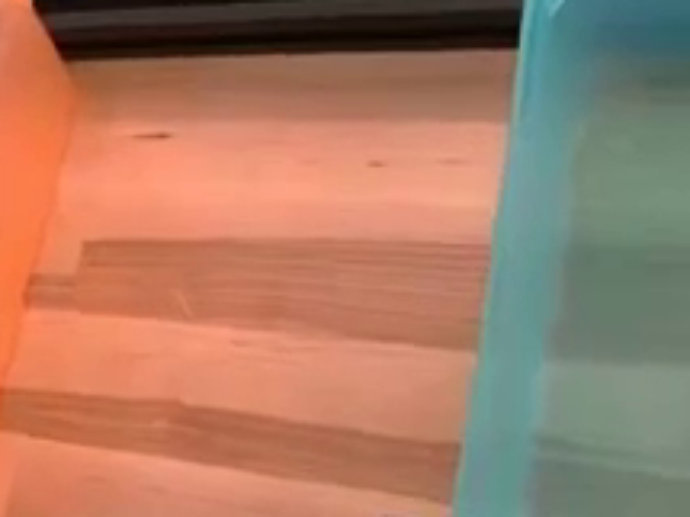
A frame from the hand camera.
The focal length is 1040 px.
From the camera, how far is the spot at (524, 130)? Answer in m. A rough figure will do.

0.27 m

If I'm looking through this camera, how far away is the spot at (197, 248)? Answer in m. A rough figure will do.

0.34 m

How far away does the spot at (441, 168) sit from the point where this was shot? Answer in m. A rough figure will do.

0.33 m

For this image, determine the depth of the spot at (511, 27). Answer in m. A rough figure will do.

0.34 m

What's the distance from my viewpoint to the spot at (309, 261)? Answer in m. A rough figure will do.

0.33 m

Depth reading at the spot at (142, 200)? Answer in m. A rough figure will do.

0.35 m

